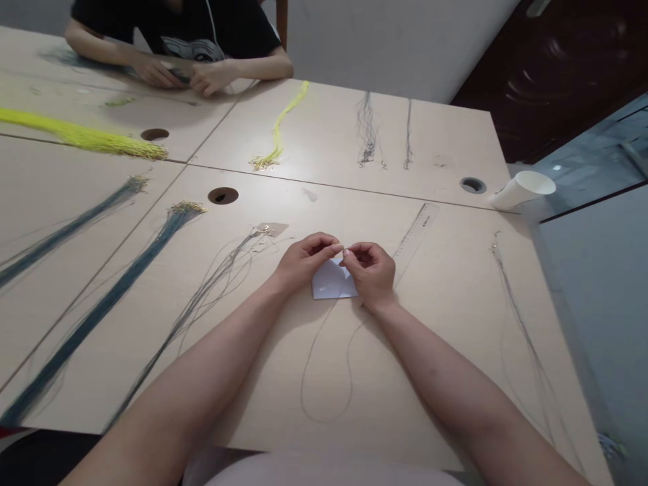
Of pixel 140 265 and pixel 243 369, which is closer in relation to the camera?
pixel 243 369

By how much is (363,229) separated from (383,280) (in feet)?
0.472

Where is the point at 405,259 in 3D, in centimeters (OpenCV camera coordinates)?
(14.2, 3.8, 36.2)

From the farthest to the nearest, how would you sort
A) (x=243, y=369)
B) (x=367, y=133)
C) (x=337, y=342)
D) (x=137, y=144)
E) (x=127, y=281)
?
(x=367, y=133), (x=137, y=144), (x=127, y=281), (x=337, y=342), (x=243, y=369)

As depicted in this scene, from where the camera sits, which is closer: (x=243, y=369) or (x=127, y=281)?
(x=243, y=369)

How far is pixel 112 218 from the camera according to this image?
0.376 m

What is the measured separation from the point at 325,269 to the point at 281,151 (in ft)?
1.176

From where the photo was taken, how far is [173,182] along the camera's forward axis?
41.8 centimetres

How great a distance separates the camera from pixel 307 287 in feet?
1.059

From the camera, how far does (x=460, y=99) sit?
4.268 feet

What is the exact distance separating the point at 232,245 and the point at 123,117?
481 mm

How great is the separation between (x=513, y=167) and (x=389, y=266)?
2156 mm

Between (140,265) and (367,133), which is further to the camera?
(367,133)

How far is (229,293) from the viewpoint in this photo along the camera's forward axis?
12.77 inches

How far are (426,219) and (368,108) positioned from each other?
0.471m

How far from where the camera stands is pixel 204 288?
32.5 centimetres

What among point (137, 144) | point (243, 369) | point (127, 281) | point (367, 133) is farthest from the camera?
point (367, 133)

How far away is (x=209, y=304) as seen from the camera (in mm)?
315

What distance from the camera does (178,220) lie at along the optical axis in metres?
0.376

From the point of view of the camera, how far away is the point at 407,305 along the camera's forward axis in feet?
1.066

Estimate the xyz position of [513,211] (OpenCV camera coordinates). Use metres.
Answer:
(0.409, -0.089, 0.435)

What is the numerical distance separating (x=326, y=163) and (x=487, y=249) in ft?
1.308

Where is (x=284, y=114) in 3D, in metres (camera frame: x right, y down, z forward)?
(-0.096, -0.426, 0.538)
